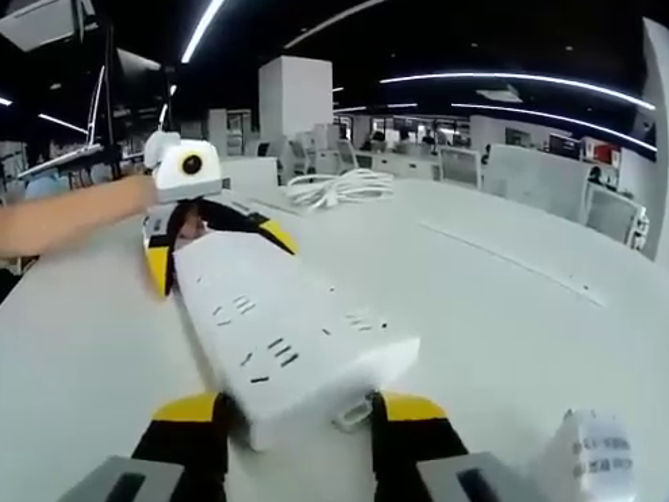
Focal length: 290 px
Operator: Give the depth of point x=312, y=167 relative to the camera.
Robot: 4007 millimeters.
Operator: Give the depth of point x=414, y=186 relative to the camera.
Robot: 815 millimeters.
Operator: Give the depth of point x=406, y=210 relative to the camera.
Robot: 501 millimeters.
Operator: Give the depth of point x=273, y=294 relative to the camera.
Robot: 160 millimeters.
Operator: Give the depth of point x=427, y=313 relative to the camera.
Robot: 197 millimeters.
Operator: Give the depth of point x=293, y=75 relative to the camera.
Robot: 3894 millimeters.
